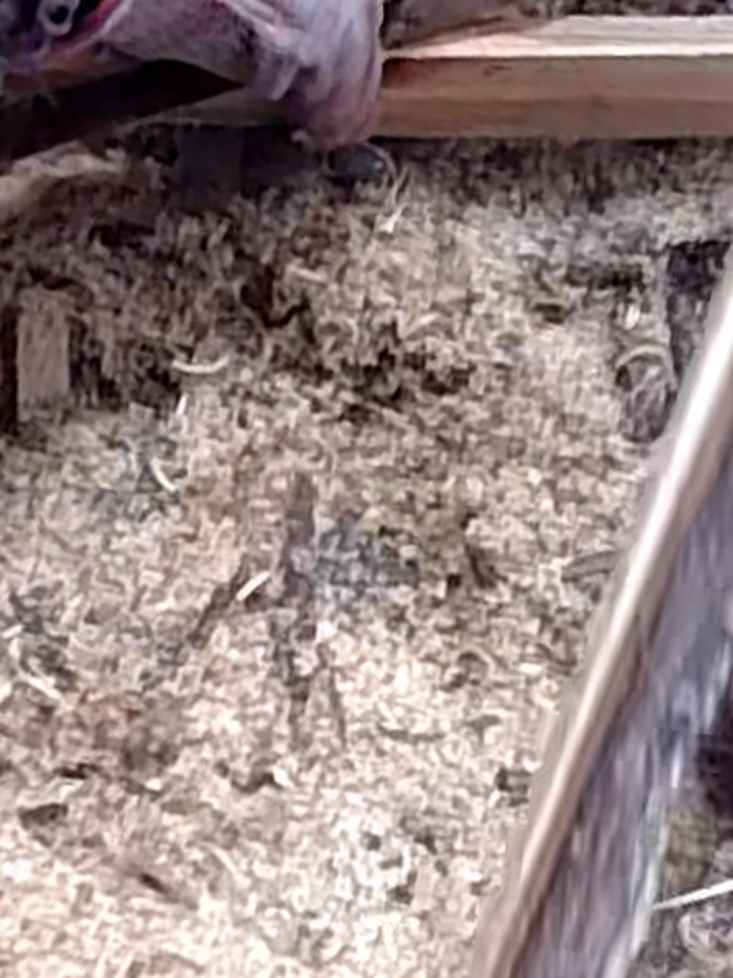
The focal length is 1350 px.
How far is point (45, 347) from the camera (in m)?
0.44
